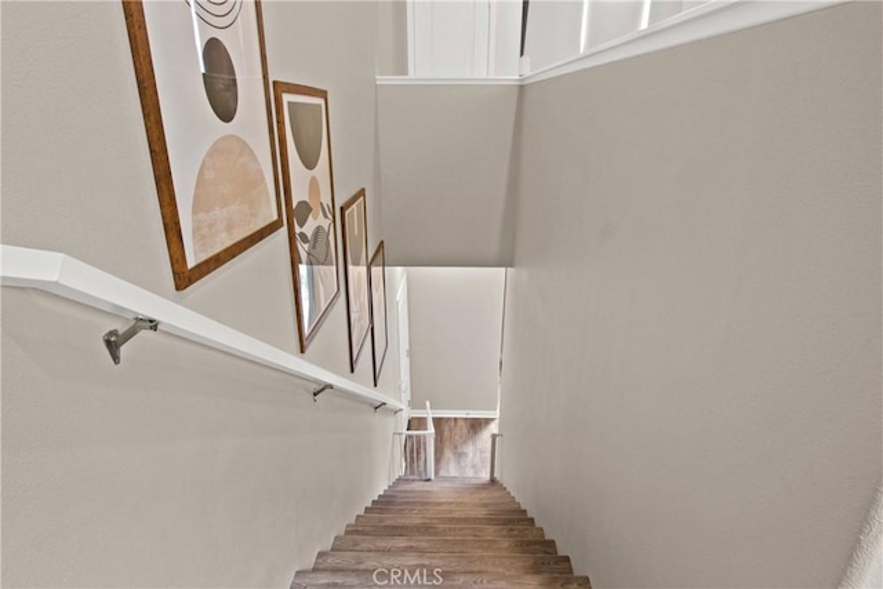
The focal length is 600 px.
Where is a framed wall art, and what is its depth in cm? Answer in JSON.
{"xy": [306, 200], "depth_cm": 205.4}
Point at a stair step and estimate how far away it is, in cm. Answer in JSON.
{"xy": [443, 563], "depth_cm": 220.6}
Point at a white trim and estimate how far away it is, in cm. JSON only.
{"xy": [446, 80], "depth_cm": 351.3}
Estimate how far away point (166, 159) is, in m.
1.246
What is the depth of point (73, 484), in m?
1.053
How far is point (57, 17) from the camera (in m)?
1.039
